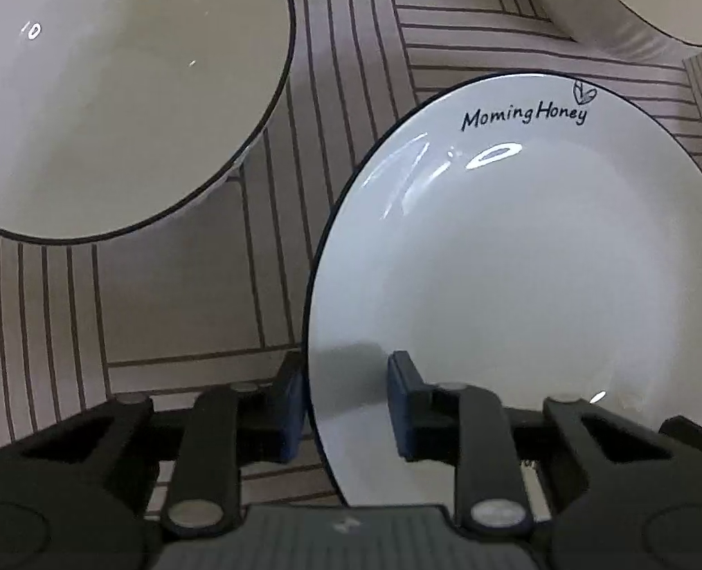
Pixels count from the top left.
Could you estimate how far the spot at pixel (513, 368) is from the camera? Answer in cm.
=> 17.1
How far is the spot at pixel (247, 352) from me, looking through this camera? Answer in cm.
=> 16.6
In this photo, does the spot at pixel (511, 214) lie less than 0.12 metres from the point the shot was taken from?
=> no
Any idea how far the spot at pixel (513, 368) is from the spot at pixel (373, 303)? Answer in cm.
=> 5.7
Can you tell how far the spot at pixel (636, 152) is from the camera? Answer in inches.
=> 7.1
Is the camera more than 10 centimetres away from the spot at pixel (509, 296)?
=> yes
